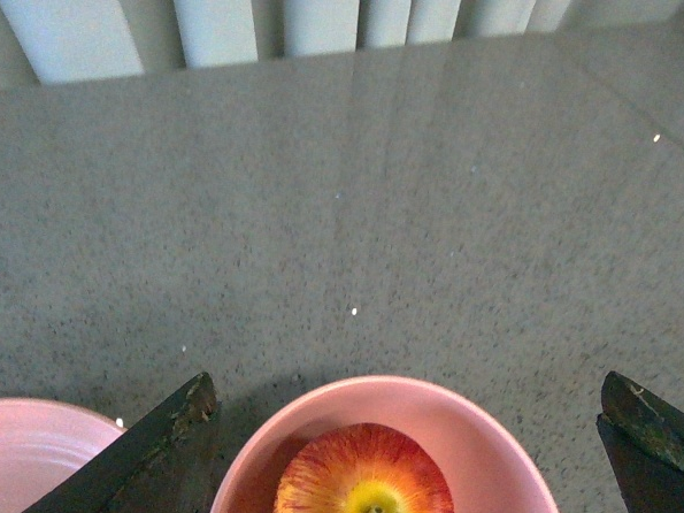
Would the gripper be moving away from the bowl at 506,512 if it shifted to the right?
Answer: No
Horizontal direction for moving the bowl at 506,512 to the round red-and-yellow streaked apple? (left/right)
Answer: Left
